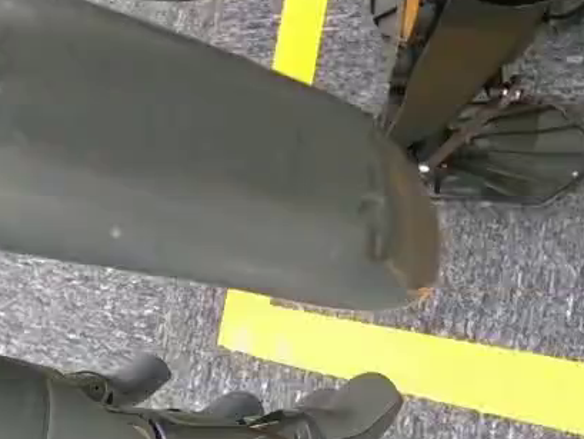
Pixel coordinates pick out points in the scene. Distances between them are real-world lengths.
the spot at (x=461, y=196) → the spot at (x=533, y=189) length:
6.4 centimetres
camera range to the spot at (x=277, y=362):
67.7 centimetres
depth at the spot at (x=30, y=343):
85.0 centimetres
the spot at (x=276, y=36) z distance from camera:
77.6 centimetres
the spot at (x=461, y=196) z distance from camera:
61.7 centimetres
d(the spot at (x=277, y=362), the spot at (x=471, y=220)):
25.3 centimetres
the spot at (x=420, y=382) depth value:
60.4 centimetres
